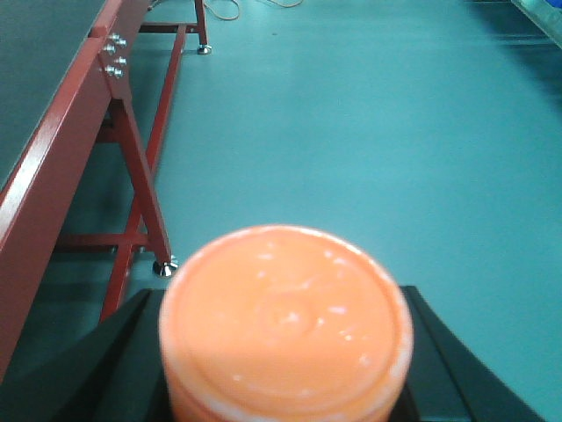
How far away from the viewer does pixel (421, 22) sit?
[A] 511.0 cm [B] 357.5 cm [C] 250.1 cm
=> C
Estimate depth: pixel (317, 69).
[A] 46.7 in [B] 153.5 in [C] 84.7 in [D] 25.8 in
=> C
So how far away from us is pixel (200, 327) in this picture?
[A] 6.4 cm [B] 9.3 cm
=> B
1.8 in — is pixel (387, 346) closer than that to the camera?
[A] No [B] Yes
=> A
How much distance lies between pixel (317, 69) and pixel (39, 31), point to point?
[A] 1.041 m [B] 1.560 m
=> B
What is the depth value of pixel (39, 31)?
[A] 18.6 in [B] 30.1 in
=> B
